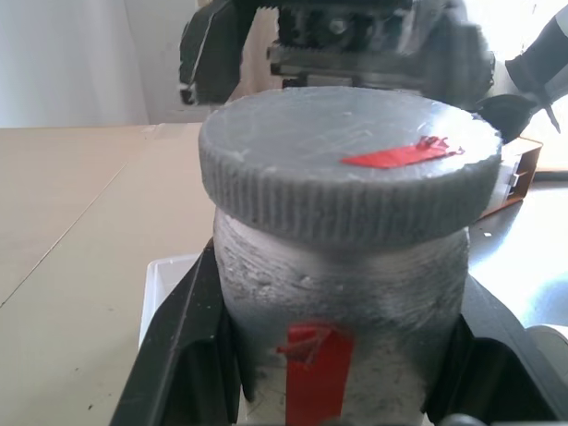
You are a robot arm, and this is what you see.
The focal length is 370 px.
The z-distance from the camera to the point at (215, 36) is 115 millimetres.
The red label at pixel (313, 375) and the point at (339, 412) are 11 millimetres apart.
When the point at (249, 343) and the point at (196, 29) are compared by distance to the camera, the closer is the point at (249, 343).
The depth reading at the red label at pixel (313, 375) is 61 millimetres.
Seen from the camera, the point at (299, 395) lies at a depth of 64 millimetres.
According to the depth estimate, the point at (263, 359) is 64 millimetres from the camera.
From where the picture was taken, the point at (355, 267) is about 54 millimetres away.
